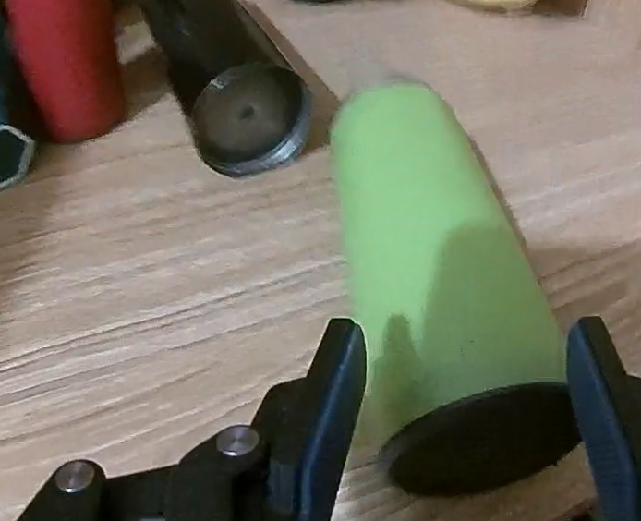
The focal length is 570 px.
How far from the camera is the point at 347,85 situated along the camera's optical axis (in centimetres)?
36.1

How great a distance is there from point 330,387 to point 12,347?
178mm

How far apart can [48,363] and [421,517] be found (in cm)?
15.2

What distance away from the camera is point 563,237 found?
26.3 centimetres

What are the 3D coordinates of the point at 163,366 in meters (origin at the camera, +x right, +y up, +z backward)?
(-0.062, -0.041, -0.212)

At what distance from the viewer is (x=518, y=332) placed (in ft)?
0.457

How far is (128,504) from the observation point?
3.15 inches

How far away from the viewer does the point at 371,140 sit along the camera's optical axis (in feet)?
0.706

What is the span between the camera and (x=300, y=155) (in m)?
0.306

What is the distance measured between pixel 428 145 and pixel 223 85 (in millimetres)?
105

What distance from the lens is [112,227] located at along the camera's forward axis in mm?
264

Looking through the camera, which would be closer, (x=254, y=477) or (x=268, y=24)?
(x=254, y=477)

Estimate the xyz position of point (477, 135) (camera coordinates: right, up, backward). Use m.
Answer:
(0.093, 0.075, -0.324)

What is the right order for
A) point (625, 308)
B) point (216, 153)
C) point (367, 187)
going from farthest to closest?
point (216, 153)
point (625, 308)
point (367, 187)

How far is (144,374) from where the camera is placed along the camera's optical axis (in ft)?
0.689

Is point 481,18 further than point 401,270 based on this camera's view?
Yes

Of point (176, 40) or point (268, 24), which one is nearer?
point (176, 40)

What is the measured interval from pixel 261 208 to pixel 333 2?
26.8 cm

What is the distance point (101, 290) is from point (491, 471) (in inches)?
6.81

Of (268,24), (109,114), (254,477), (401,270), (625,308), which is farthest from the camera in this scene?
(268,24)

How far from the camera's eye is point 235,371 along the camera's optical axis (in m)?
0.212

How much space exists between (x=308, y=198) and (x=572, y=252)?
13.3 cm

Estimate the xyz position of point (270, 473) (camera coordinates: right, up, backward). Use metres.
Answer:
(-0.009, -0.032, -0.081)
